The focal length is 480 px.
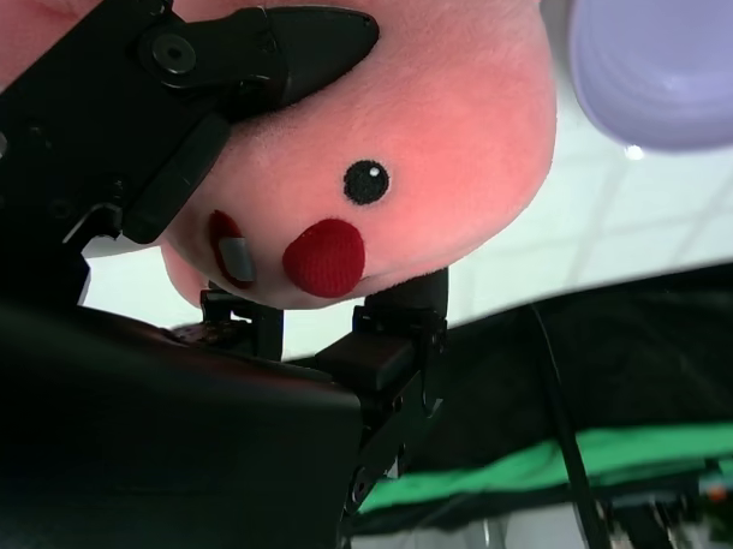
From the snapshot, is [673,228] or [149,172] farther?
[673,228]

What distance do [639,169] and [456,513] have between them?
2.477 feet

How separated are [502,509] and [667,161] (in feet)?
2.597

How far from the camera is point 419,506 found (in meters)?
0.830

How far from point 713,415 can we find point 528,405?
0.262 m

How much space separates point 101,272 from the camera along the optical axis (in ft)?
1.032

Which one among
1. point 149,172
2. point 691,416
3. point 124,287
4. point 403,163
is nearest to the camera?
point 149,172

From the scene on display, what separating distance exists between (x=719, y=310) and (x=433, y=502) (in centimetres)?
55.8

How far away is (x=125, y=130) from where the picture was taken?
6.6 centimetres

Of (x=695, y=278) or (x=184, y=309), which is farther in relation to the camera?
(x=695, y=278)

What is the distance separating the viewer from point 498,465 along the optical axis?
68.9 centimetres

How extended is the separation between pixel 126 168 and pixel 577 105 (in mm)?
236

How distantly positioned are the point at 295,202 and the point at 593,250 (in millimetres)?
353

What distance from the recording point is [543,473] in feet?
2.317

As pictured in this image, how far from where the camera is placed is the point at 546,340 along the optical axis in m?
0.703

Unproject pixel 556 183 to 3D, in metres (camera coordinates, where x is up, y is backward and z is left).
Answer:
(0.058, -0.297, -0.121)

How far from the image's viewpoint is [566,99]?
0.236m

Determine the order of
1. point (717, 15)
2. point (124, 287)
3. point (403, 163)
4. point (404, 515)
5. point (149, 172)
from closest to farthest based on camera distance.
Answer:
point (149, 172) → point (403, 163) → point (717, 15) → point (124, 287) → point (404, 515)

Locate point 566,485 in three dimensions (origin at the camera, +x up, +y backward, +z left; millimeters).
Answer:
(-342, -753, -324)

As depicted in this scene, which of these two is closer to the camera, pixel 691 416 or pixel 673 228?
pixel 673 228

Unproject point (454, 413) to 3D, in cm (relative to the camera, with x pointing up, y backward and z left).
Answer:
(-21.2, -71.8, -13.4)

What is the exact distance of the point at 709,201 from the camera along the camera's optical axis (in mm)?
332

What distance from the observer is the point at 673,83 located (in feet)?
0.719
